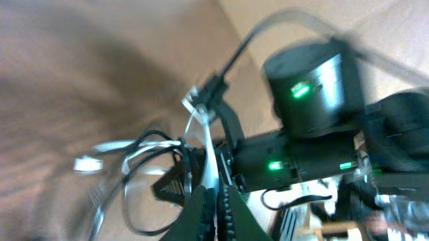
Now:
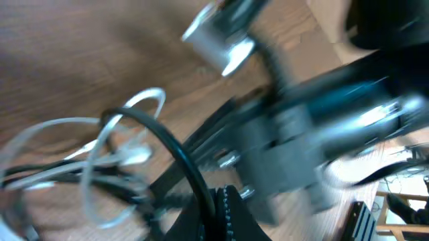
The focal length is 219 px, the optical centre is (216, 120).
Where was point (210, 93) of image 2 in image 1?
[166, 116]
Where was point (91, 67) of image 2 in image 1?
[61, 93]
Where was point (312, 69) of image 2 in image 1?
[247, 97]
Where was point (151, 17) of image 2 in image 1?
[114, 49]
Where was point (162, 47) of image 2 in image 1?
[124, 76]
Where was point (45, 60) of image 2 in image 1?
[16, 85]
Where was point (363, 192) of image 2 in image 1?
[288, 196]
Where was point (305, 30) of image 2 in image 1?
[241, 64]
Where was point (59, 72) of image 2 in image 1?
[31, 96]
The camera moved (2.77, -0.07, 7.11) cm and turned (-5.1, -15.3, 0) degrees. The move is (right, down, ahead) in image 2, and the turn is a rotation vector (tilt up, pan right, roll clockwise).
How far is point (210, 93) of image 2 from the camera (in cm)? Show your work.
Same point in image 1: (166, 116)
Lens distortion: small
Without the rotation = (166, 116) rotated by (5.1, 15.3, 0) degrees = (225, 97)
Shift in x = 225 − 210 = 15 px
Pixels from centre = 225 − 216 = 9 px
Depth = (focal length × move right − pixels from centre × move ahead) ÷ shift = (219 × 2.77 − 9 × 7.11) ÷ 15 = (606.63 − 63.99) ÷ 15 = 542.64 ÷ 15 = 36.2 cm
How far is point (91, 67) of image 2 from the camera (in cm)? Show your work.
Same point in image 1: (61, 93)
Lens distortion: small
Without the rotation = (61, 93) rotated by (5.1, 15.3, 0) degrees = (135, 78)
Shift in x = 135 − 91 = 44 px
Pixels from centre = 135 − 216 = -81 px
Depth = (focal length × move right − pixels from centre × move ahead) ÷ shift = (219 × 2.77 − (-81) × 7.11) ÷ 44 = (606.63 − (-575.91)) ÷ 44 = 1182.54 ÷ 44 = 26.9 cm
